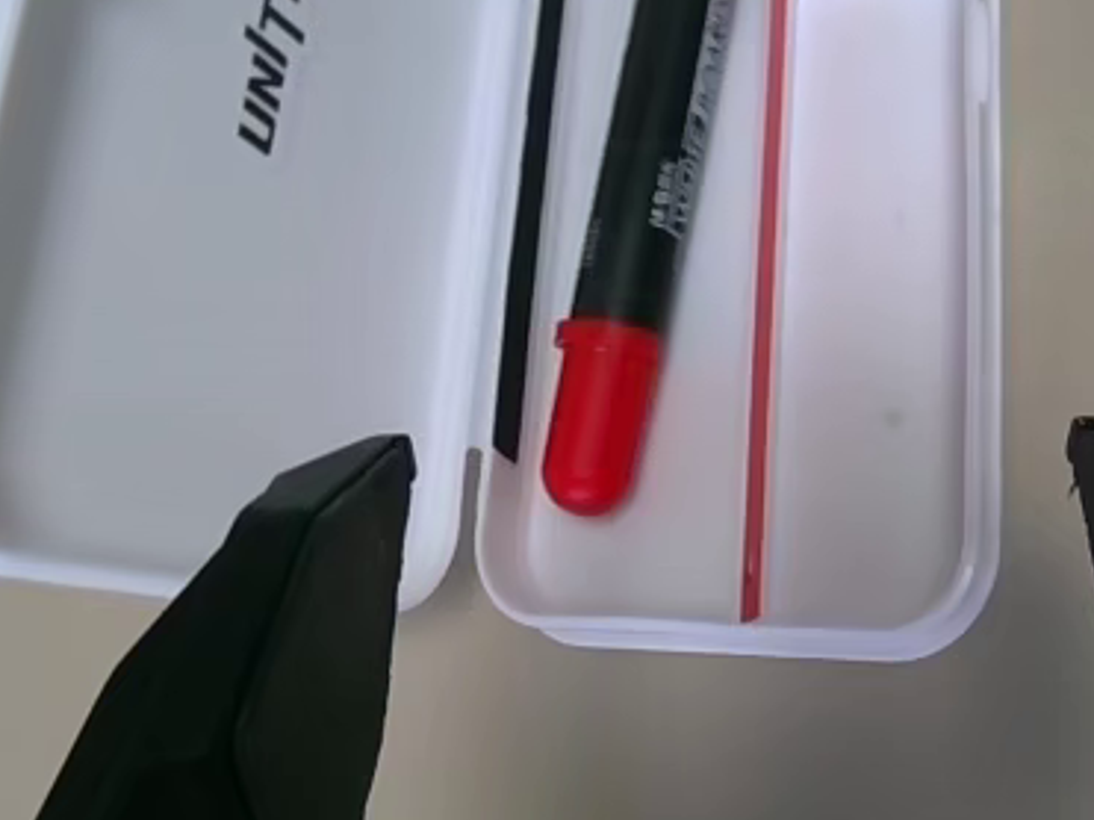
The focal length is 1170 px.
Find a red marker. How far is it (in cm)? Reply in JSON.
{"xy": [667, 81], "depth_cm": 21.5}
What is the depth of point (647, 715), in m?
0.200
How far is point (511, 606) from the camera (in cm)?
20.4
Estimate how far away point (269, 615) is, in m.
0.093
